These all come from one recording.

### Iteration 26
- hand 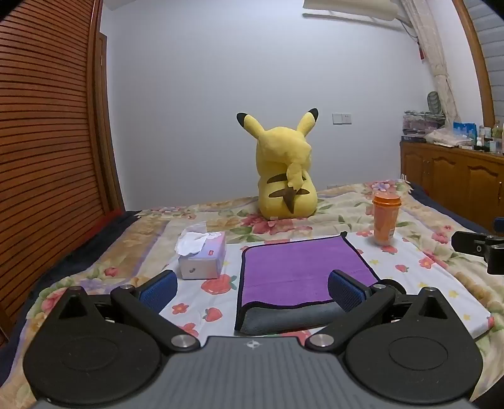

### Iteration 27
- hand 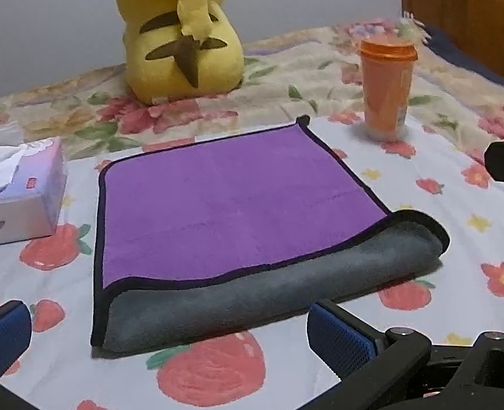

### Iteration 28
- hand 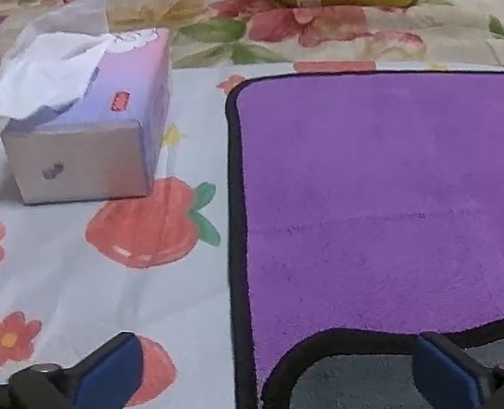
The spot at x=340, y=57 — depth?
515mm
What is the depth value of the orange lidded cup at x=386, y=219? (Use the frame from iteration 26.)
544mm
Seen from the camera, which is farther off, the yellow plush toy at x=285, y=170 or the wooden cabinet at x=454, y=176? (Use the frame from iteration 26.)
the wooden cabinet
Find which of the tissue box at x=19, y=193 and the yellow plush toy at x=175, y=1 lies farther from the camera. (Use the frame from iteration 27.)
the yellow plush toy
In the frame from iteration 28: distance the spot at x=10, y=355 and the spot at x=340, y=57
430mm
